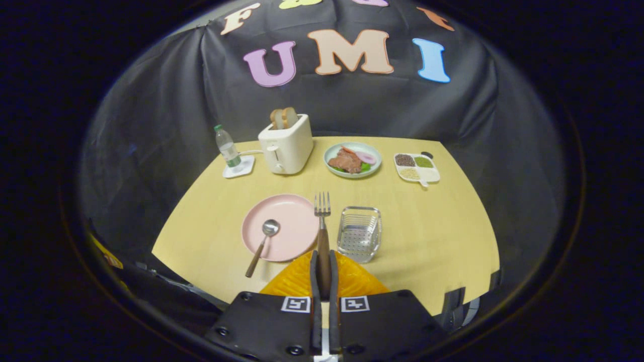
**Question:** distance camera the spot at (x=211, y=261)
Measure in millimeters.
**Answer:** 328 millimeters.

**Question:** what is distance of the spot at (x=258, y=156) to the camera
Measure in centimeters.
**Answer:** 69.9 centimeters.

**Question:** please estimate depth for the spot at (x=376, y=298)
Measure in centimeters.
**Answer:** 6.0 centimeters.

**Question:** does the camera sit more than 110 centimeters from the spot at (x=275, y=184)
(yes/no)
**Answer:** No.

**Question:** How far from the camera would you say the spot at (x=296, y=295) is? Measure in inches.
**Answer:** 2.8 inches.

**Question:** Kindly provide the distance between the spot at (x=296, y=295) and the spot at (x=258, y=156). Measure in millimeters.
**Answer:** 729 millimeters.

